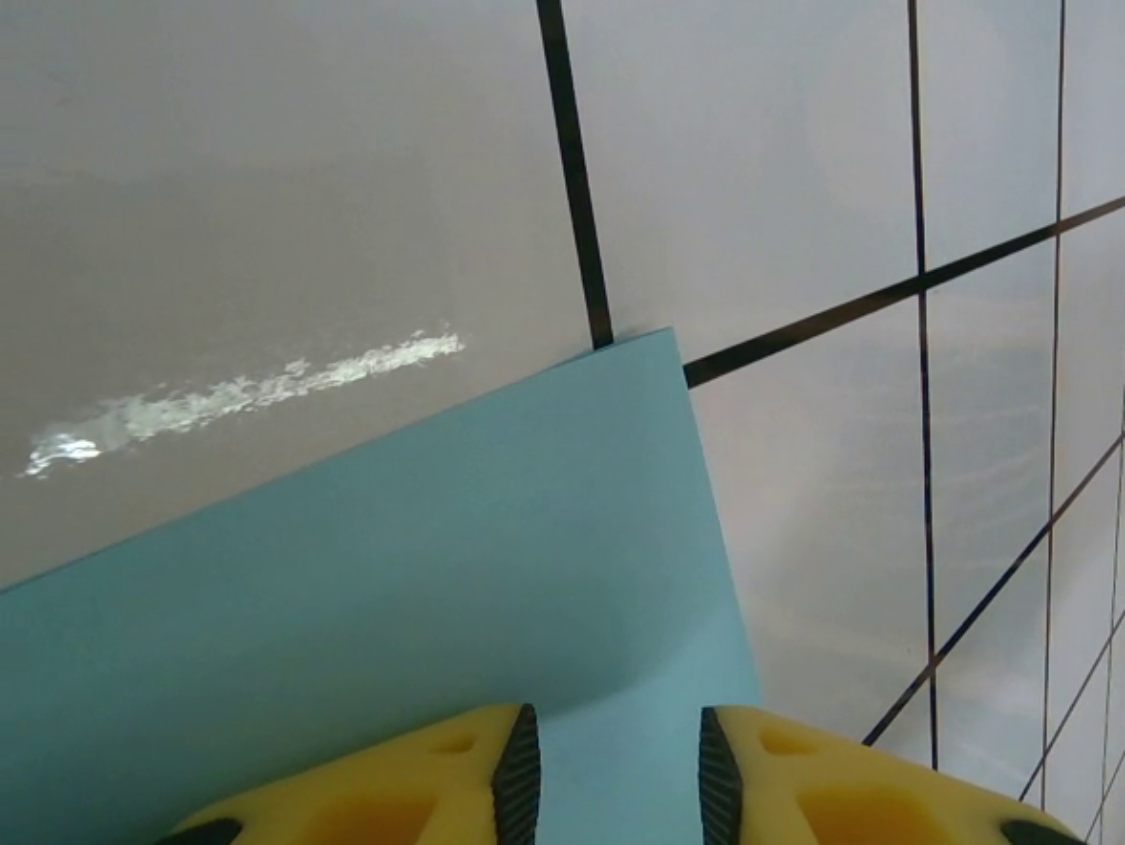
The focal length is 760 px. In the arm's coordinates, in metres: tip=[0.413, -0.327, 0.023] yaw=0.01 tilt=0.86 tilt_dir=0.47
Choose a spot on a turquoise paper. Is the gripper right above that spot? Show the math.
Turquoise paper: pixel (520, 545)
Where the gripper would land: (552, 708)
Error right in the picture ≈ -0.006 m
Error up in the picture ≈ 0.023 m
Picture right, in the arm's axes = (cos(yaw), sin(yaw)) = (cos(0.01), sin(0.01)) = (1.000, 0.010)
Picture up, in the arm's axes = (-sin(yaw), cos(yaw)) = (-0.010, 1.000)
Move = error right × picture right + error up × picture up = -0.006 × (1.000, 0.010) + 0.023 × (-0.010, 1.000) = (-0.006, 0.023) m
Target = tip + move = (0.413, -0.327) + (-0.006, 0.023) = (0.407, -0.304) m
Length of the move = √((-0.006)² + 0.023²) = 0.024 m
Lined up (within 0.02 m)? 0.024 ≥ 0.02, so no
